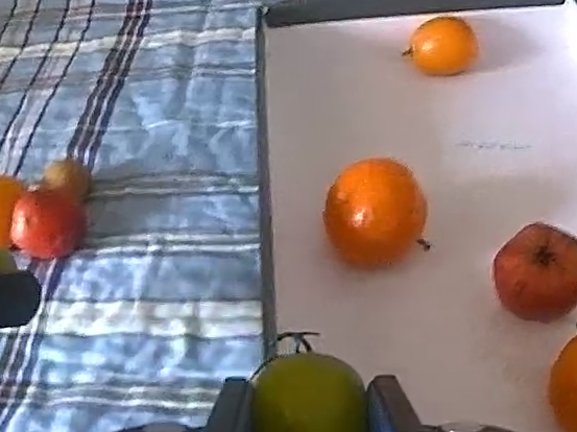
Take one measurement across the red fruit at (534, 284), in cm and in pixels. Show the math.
Actual size: about 3.2 cm
Opposite edges: (519, 316), (562, 230)
Size in pixels = sqrt((562 - 519)^2 + (316 - 230)^2) = 96 px
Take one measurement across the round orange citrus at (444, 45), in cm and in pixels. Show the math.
Actual size: about 3.6 cm
Opposite edges: (416, 68), (471, 26)
Size in pixels = sqrt((471 - 416)^2 + (68 - 26)^2) = 69 px
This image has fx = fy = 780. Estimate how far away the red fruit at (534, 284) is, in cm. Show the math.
Distance = focal length * actual size / size in pixels = 780 * 3.2 / 96 = 26.0 cm
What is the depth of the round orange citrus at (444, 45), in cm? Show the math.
Distance = focal length * actual size / size in pixels = 780 * 3.6 / 69 = 40.7 cm
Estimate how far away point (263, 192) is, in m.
0.278
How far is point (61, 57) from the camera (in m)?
0.461
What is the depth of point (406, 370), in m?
0.255
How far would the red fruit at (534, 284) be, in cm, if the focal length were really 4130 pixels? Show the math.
Distance = focal length * actual size / size in pixels = 4130 * 3.2 / 96 = 137.7 cm
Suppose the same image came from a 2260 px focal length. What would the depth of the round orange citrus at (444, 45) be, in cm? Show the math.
Distance = focal length * actual size / size in pixels = 2260 * 3.6 / 69 = 117.9 cm
